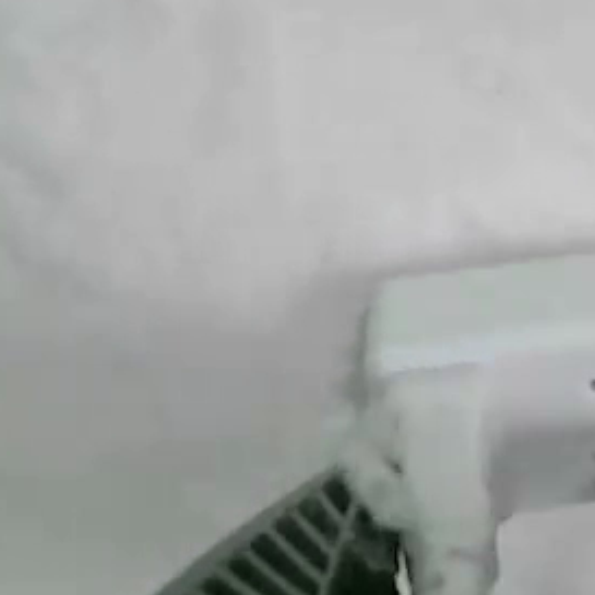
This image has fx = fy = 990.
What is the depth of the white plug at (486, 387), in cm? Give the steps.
Real size: about 4.0 cm
Edge pixels: (388, 283), (593, 499)
Apparent size = sqrt((593 - 388)^2 + (499 - 283)^2) = 298 px
Distance from the camera = focal length * real size / apparent size = 990 * 4.0 / 298 = 13.3 cm
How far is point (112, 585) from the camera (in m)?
0.156
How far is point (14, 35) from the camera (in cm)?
12.1
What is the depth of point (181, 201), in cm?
13.0
